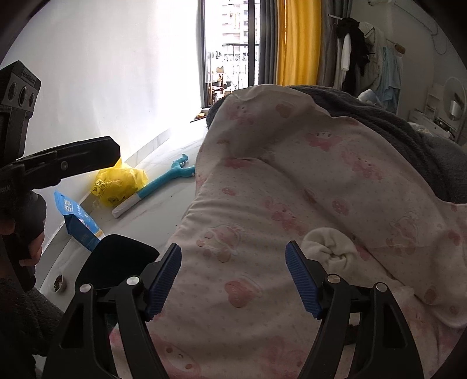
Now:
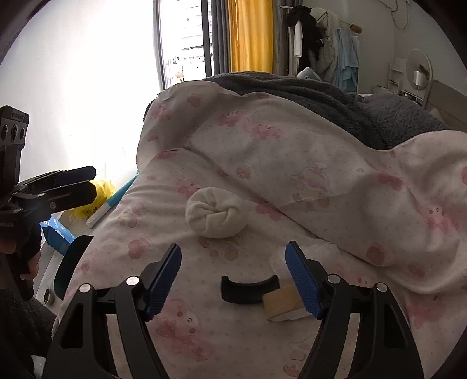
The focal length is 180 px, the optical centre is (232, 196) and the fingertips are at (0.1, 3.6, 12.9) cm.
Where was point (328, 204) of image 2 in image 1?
[413, 253]
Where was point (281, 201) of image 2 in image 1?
[374, 243]
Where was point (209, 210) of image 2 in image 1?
[327, 254]
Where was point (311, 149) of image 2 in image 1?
[406, 198]
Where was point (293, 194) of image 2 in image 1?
[387, 239]
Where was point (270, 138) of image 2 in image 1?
[373, 178]
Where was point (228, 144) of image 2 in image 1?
[325, 172]
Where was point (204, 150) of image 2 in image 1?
[293, 171]
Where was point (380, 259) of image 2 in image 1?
[432, 299]
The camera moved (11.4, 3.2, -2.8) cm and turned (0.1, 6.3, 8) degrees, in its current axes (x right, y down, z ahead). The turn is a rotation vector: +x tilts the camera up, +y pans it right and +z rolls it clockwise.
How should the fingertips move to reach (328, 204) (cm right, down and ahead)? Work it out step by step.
Same point in image 1: (413, 253)
Lens distortion: too large to triangulate
Estimated depth ≈ 18.3 cm
Right of the camera ≈ 10.9 cm
Down from the camera ≈ 0.9 cm
Offset = (right, down, depth) - fingertips = (10.9, 0.9, 18.3) - (0.1, 3.6, 12.9) = (10.8, -2.7, 5.4) cm
If I closed now, would that point be between the fingertips? no
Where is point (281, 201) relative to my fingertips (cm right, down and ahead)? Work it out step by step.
Same point in image 1: (374, 243)
Lens distortion: too large to triangulate
Estimated depth ≈ 23.0 cm
Right of the camera = (x - centre x) · depth / focal length = (281 - 232) · 23.0 / 180 = 6.3 cm
Down from the camera = (y - centre y) · depth / focal length = (201 - 196) · 23.0 / 180 = 0.6 cm
Offset = (right, down, depth) - fingertips = (6.3, 0.6, 23.0) - (0.1, 3.6, 12.9) = (6.2, -3.0, 10.1) cm
If I closed now, would that point be between the fingertips? no
